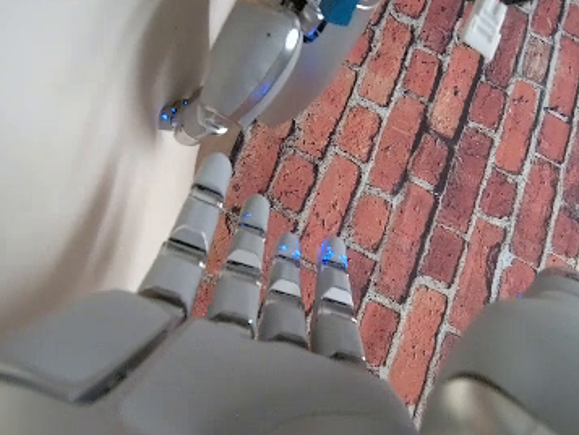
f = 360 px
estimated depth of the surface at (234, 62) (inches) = 7.4
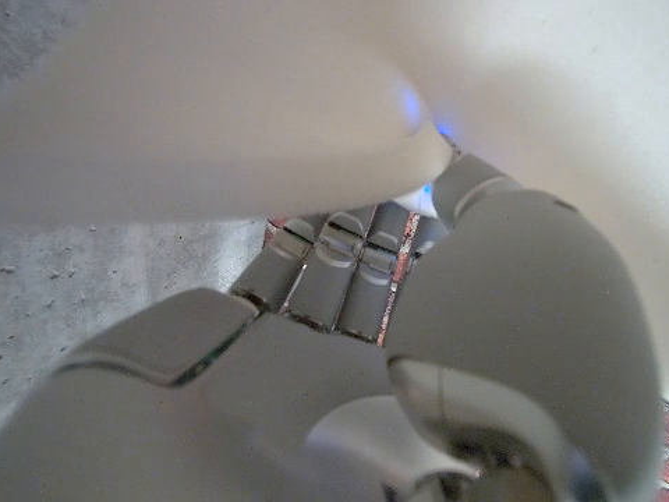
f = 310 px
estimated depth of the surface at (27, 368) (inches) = 16.2
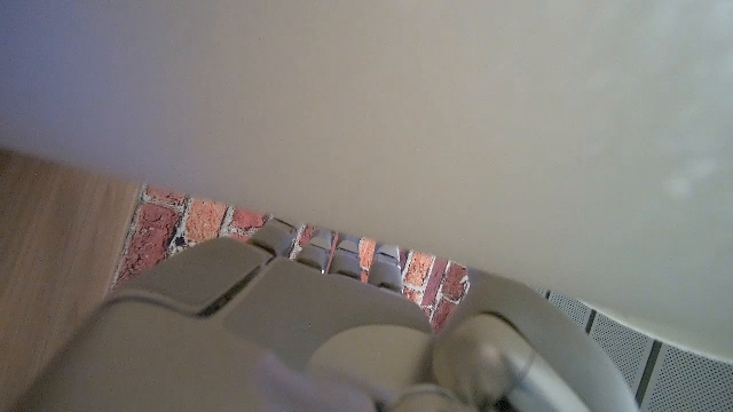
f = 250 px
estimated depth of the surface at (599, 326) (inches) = 40.9
